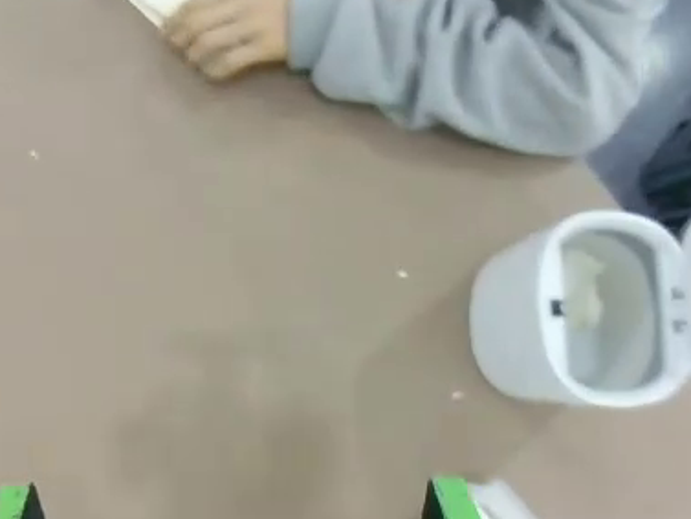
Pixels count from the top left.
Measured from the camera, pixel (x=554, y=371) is 421 millimetres away.
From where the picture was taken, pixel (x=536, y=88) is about 529 millimetres away.
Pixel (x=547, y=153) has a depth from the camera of 570 millimetres.
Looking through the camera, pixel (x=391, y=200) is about 561 millimetres away.
